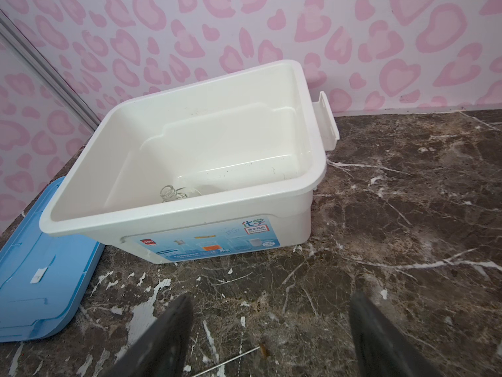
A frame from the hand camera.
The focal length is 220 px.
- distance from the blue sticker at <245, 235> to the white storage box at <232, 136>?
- 0.198 meters
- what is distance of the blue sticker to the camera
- 0.298 meters
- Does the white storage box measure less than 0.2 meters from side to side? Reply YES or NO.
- NO
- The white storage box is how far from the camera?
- 0.424 meters
